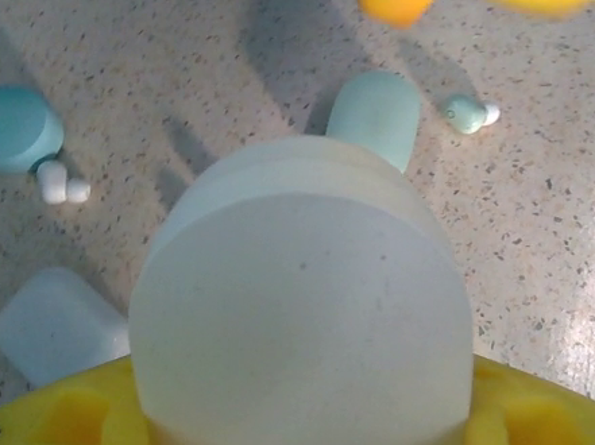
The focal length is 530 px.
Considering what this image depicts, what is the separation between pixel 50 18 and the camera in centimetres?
29.3

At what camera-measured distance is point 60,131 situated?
0.27 metres

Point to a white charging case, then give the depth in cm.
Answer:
(304,335), 6.1 cm

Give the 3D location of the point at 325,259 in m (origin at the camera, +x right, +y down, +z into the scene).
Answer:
(0.003, 0.004, 0.059)

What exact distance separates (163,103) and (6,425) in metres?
0.23

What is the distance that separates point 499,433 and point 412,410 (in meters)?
0.01

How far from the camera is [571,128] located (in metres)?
0.26

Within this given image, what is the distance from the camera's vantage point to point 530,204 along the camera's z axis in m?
0.25

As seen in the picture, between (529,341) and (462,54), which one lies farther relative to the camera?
(462,54)

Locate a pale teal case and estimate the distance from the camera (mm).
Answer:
[375, 115], 236 mm

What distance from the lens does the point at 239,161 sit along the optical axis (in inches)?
2.72

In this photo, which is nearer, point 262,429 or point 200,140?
point 262,429

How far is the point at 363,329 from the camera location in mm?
61

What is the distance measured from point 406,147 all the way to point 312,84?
6.7cm

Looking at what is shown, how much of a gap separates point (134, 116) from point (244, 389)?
0.24 meters

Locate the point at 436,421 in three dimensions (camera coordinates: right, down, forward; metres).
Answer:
(0.017, 0.024, 0.064)

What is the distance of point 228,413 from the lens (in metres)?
0.06

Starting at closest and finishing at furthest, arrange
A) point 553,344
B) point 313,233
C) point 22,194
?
point 313,233
point 553,344
point 22,194

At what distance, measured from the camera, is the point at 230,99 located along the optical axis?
0.895ft
